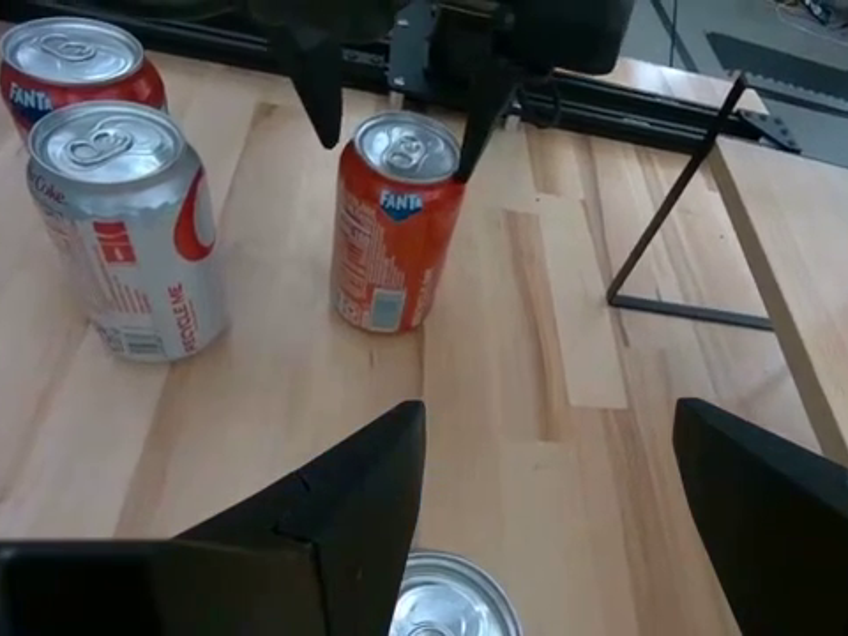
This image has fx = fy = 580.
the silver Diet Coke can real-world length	13 centimeters
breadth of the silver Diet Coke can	6 centimeters
